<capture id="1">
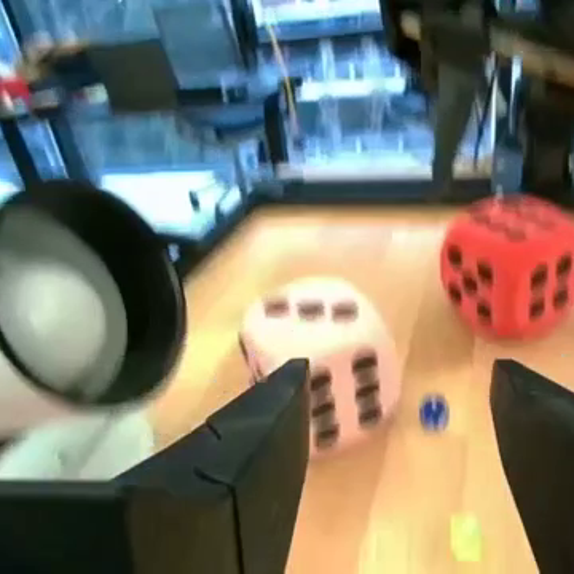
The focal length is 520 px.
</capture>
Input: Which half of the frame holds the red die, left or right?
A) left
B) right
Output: B
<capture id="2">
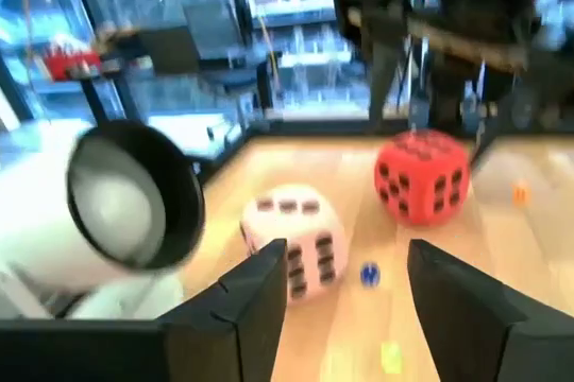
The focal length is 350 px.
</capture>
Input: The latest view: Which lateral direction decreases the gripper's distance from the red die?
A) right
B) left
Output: A
